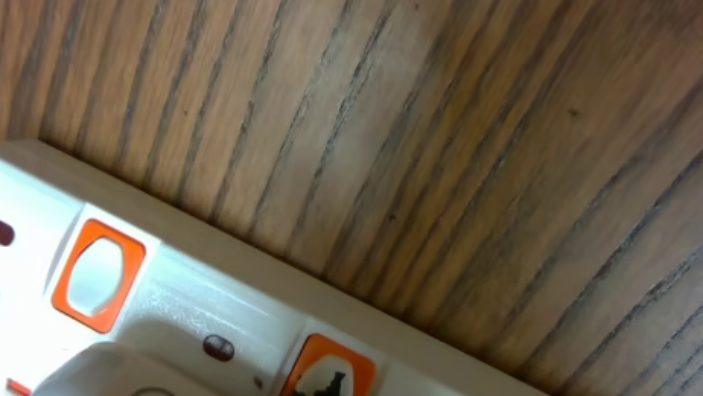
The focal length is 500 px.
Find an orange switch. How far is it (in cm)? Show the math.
Position in the image: (105, 258)
Edge pixels: (77, 318), (118, 232)
Size in pixels = sqrt((118 - 77)^2 + (318 - 232)^2) = 95 px
Physical size ≈ 2.2 cm
Depth = focal length * physical size / size in pixels = 500 * 2.2 / 95 = 11.6 cm
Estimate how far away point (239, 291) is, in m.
0.10
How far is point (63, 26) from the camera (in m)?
0.12
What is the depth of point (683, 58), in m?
0.09
